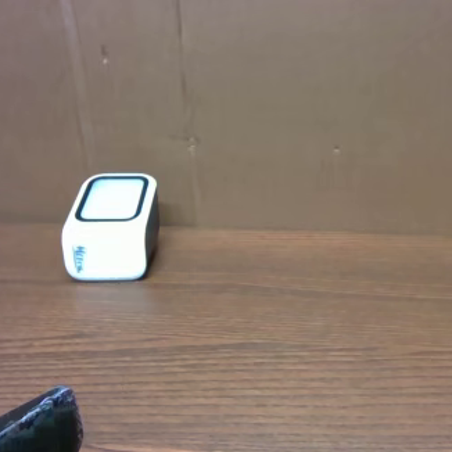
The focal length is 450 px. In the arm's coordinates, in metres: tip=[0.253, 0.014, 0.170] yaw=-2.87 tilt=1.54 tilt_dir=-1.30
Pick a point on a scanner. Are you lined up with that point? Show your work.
Scanner: pixel (111, 226)
Going straight down, the gripper lands: below the picture
Offset right in the picture ~ -0.199 m
Offset up in the picture ~ 0.376 m
Picture right, in the arm's axes = (cos(yaw), sin(yaw)) = (cos(-2.87), sin(-2.87)) = (-0.963, -0.268)
Picture up, in the arm's axes = (-sin(yaw), cos(yaw)) = (0.268, -0.963)
Move = offset right * picture right + offset up * picture up = -0.199 * (-0.963, -0.268) + 0.376 * (0.268, -0.963) = (0.292, -0.309) m
Target = tip + move = (0.253, 0.014) + (0.292, -0.309) = (0.545, -0.295) m
Length of the move = sqrt(0.292**2 + (-0.309)**2) = 0.425 m
Lined up (within 0.02 m)? 0.425 >= 0.02, so no
